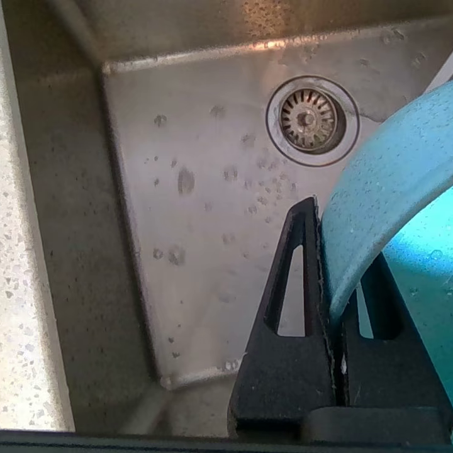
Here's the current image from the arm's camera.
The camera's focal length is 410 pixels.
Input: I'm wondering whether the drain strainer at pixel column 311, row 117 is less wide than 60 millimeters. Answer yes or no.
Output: no
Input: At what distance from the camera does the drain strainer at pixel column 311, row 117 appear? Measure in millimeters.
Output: Depth: 516 millimeters.
